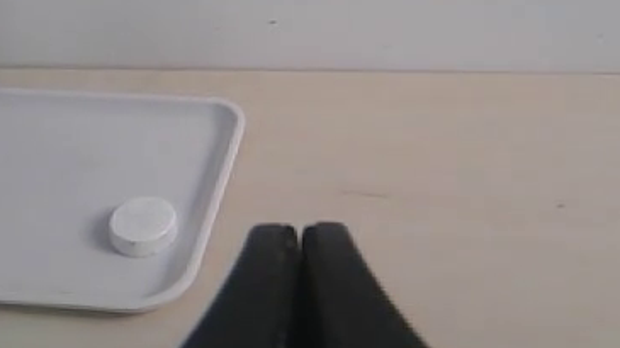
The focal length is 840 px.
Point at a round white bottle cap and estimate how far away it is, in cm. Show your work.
Position in the image: (141, 223)
Opposite edges: (109, 227), (175, 227)
Size in the image = 175 - 109 = 66 px
Real size ≈ 4.0 cm
Distance = focal length · real size / size in the image = 840 · 4.0 / 66 = 50.9 cm
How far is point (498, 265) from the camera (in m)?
0.477
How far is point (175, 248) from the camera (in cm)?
50.2
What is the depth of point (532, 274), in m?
0.470
